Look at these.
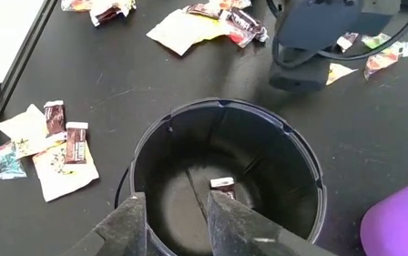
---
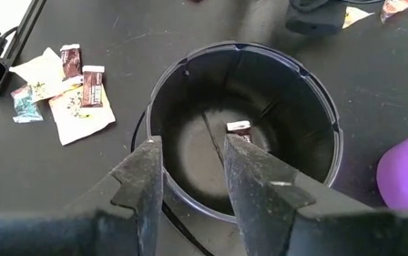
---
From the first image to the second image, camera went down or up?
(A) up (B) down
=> B
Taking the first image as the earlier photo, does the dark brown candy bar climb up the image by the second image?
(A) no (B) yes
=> B
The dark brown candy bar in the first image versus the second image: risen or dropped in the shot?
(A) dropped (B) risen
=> A
